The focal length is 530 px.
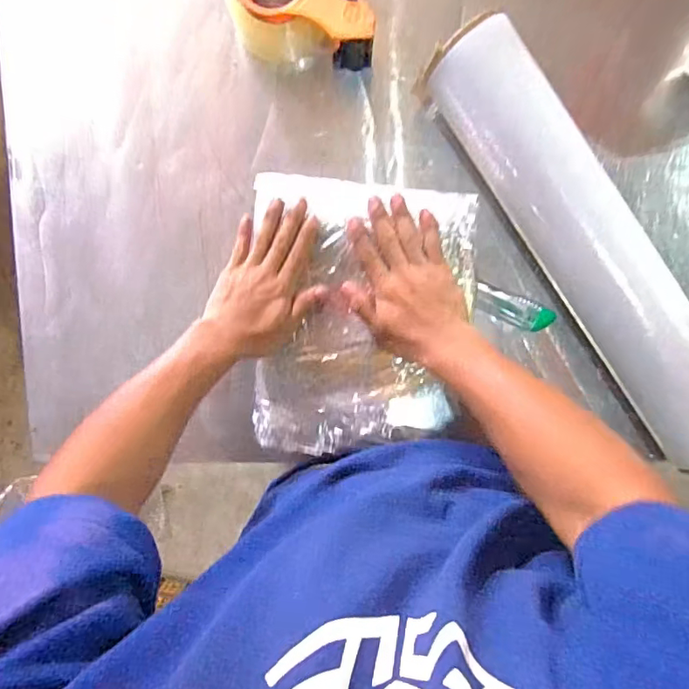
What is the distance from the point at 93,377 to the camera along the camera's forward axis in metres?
0.644

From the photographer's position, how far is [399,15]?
650 mm

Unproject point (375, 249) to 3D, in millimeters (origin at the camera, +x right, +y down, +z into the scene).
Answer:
(30, -96, 578)

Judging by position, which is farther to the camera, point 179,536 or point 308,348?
point 179,536

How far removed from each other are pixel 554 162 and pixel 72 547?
1.801 feet

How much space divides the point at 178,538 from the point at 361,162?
1.116 m

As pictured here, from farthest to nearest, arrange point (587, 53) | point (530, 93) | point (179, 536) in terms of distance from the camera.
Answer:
point (179, 536) → point (587, 53) → point (530, 93)

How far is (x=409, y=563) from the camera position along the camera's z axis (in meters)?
0.319

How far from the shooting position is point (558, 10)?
63.7 cm

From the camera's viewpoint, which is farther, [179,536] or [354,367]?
[179,536]

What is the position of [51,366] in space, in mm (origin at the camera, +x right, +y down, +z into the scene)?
(-366, 31, 646)

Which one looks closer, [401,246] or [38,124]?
[401,246]

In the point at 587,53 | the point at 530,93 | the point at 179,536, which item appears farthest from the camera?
the point at 179,536

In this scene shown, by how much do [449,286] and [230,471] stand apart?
101.8 cm

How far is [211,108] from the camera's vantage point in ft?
2.145

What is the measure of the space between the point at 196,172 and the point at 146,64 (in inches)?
5.34

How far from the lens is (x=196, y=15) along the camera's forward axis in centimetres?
65.7

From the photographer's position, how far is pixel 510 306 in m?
0.635

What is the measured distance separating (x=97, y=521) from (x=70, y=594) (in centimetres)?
5.3

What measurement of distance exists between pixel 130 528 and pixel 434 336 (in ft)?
1.074

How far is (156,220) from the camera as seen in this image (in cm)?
64.7

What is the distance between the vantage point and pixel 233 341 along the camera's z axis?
0.529 meters

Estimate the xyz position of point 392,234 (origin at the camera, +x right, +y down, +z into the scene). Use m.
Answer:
(0.048, -0.110, 0.575)
